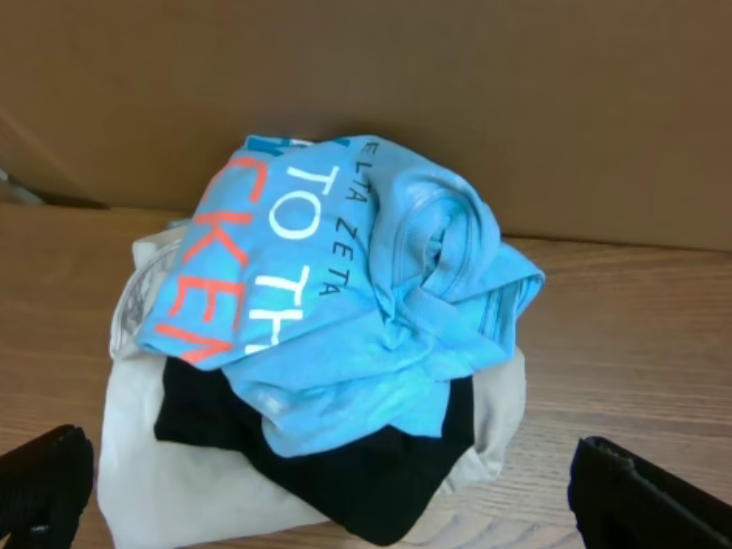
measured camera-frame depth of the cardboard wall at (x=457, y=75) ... 29.9 cm
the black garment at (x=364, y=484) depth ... 32.4 cm
